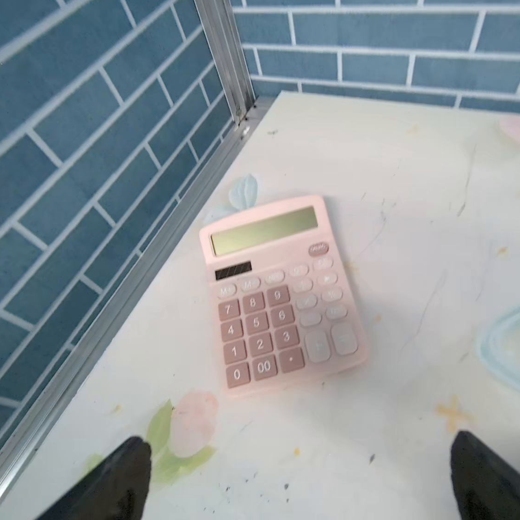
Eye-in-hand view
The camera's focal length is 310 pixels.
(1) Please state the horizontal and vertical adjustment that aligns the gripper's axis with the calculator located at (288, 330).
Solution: The alignment correction needed for the calculator located at (288, 330) in the gripper frame is 1.0 centimetres left and 6.7 centimetres down.
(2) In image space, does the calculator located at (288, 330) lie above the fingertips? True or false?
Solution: True.
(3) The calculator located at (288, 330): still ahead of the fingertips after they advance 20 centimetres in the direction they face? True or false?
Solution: false
